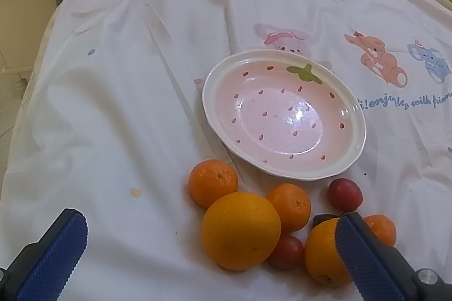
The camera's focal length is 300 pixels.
Do you think the large orange near (241,224) or the pink strawberty-patterned ceramic plate near (276,108) is closer to the camera?
the large orange
Do you know how wide the large orange near (241,224) is, in inches?
approx. 2.4 inches
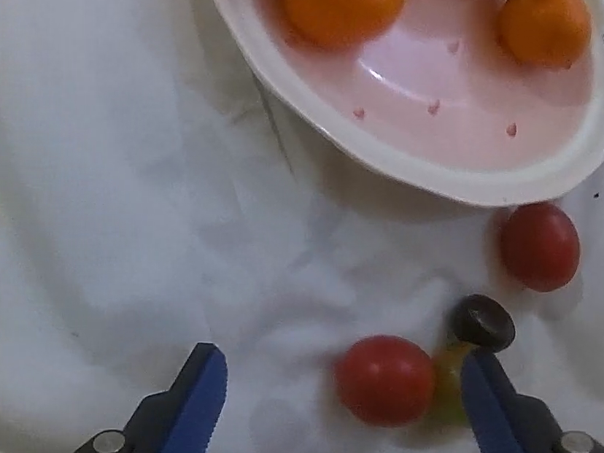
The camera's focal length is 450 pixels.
Do you think the dark fruit near (480,322) or the white cloth near (39,79) is closer to the camera?
the white cloth
Do you know how wide the red tomato near (383,375) is, in inches?
approx. 1.3 inches
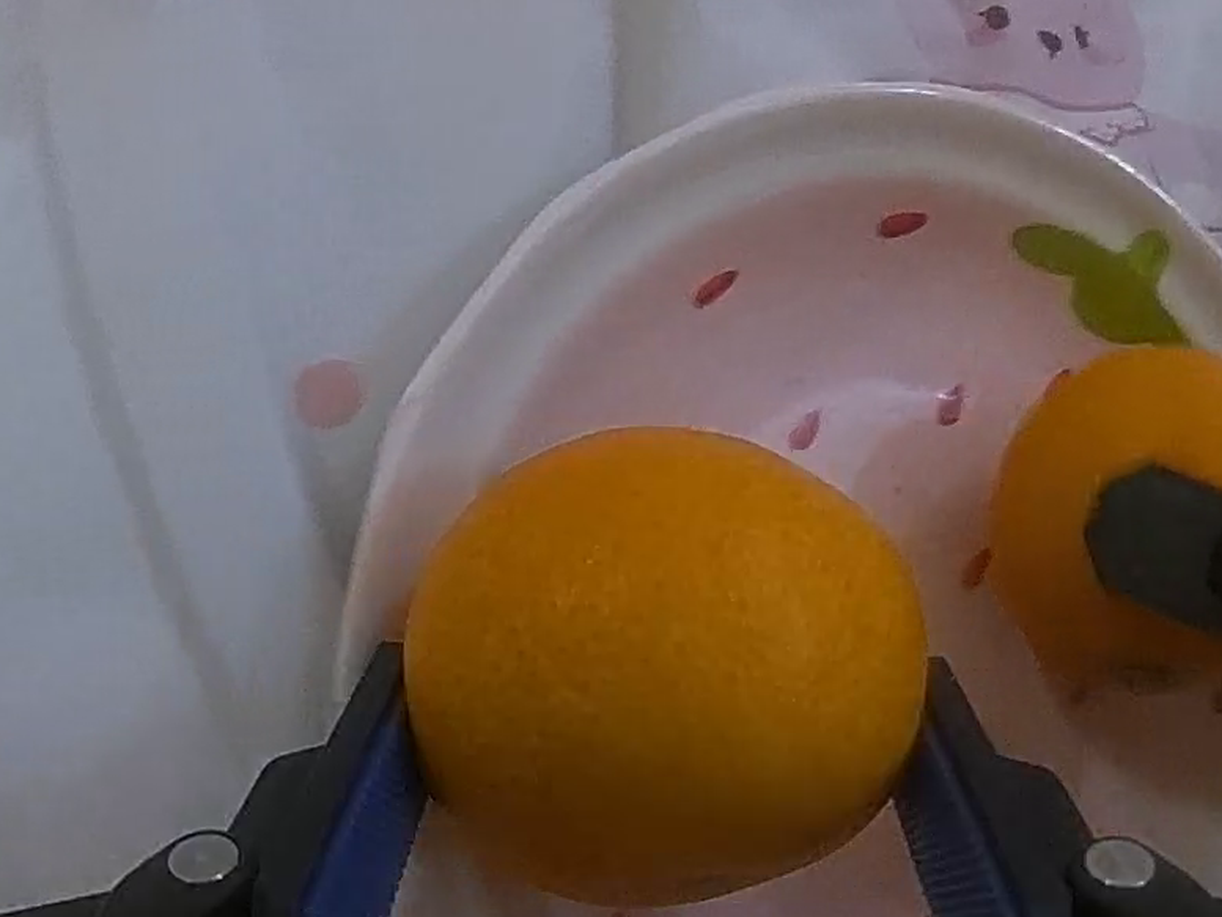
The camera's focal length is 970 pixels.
Do you think the strawberry-patterned plate near (857,280) or the large orange near (666,642) is closer to the camera?
the large orange
